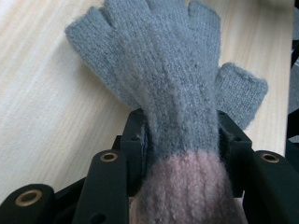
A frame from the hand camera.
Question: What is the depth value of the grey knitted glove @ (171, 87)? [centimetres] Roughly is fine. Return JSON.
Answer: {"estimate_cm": 8}

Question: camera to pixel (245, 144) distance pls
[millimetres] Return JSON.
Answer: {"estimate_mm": 74}

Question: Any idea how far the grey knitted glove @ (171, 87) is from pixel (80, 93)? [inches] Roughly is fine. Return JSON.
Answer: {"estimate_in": 3}

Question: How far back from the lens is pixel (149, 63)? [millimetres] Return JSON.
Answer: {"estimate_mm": 89}

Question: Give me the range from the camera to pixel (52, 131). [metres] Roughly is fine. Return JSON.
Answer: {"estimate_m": 0.12}

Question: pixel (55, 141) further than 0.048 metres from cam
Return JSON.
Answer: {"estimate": true}

